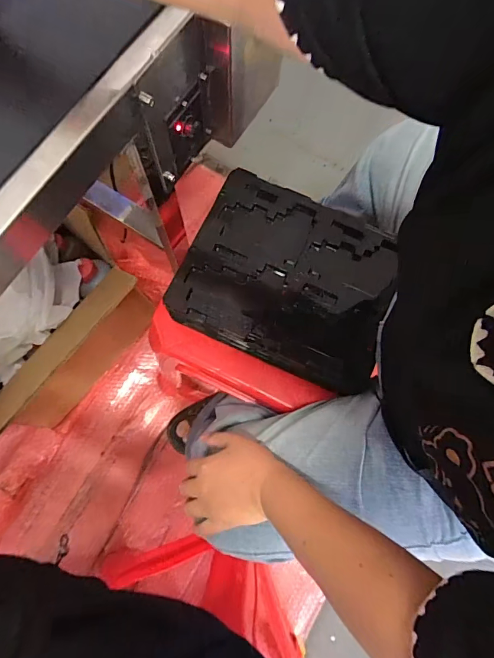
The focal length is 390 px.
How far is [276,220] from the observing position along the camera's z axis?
0.533 meters

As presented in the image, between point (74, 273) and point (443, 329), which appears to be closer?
point (443, 329)

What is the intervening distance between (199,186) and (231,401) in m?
0.754

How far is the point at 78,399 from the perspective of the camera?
0.943 m

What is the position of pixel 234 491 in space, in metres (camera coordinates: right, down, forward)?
(-0.014, 0.173, 0.420)

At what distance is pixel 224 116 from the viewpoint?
19.46 inches

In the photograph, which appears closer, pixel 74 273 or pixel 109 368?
pixel 74 273

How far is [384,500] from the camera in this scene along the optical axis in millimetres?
421

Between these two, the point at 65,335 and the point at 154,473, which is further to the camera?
the point at 154,473

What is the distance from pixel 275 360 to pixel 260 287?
10.0 cm

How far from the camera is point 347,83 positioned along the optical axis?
25.0cm

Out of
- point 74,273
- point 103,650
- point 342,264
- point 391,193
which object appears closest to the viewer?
point 103,650

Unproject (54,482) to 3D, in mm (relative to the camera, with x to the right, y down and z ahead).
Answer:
(-469, 372, 958)

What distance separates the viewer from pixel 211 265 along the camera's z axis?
0.517 m

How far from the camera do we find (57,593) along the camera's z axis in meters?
0.454

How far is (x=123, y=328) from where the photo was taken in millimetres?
935

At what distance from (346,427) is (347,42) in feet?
1.216

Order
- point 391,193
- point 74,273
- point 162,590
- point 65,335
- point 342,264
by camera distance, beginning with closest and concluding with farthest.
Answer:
1. point 342,264
2. point 391,193
3. point 65,335
4. point 74,273
5. point 162,590

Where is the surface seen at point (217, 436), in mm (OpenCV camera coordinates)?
(-36, 131, 479)

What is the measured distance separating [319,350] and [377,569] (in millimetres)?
260

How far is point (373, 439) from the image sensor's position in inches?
17.62

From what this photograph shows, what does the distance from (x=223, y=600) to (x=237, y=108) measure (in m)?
1.003

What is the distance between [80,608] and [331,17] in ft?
1.905
